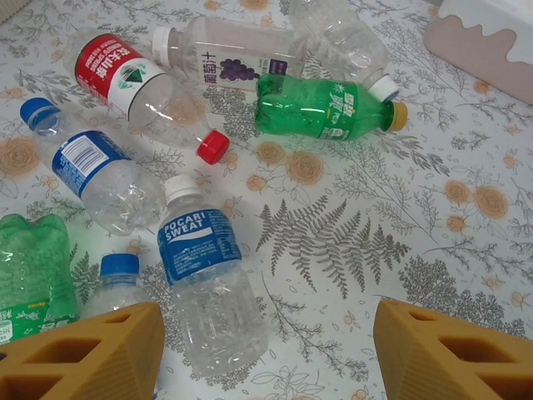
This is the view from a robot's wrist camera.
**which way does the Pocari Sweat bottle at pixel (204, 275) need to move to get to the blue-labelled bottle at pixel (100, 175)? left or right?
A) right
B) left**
B) left

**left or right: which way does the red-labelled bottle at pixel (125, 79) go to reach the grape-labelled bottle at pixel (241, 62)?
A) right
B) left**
A) right

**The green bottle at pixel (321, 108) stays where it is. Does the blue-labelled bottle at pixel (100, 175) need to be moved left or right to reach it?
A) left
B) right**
B) right

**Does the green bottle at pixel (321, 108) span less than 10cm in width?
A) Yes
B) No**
A) Yes

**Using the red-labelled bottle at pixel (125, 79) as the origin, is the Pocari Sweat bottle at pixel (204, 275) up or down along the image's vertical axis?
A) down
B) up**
A) down

